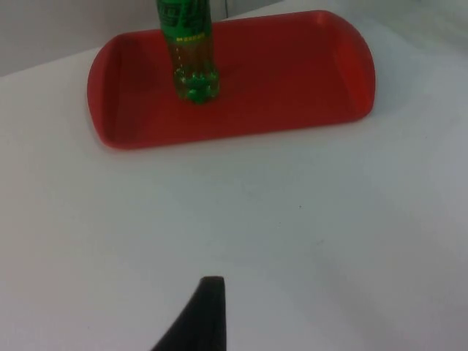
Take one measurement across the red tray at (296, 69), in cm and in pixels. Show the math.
True size ≈ 38.2 cm
Opposite edges: (88, 96), (372, 61)
Size in pixels = √((372 - 88)² + (96 - 61)²) = 286 px
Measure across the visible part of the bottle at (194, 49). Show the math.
True size ≈ 5.5 cm
Opposite edges: (169, 53), (213, 47)
Size in pixels = √((213 - 169)² + (53 - 47)²) = 44 px
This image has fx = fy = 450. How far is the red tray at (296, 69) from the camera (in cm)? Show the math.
Depth = focal length × true size / size in pixels = 450 × 38.2 / 286 = 60.1 cm
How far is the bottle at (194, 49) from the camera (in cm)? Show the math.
Depth = focal length × true size / size in pixels = 450 × 5.5 / 44 = 56.2 cm
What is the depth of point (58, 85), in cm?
66.6
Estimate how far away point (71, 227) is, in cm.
49.6
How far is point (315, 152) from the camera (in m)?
0.546
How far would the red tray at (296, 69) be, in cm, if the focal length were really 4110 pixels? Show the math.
Depth = focal length × true size / size in pixels = 4110 × 38.2 / 286 = 549.0 cm
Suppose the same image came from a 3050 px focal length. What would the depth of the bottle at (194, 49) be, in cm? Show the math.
Depth = focal length × true size / size in pixels = 3050 × 5.5 / 44 = 381.2 cm
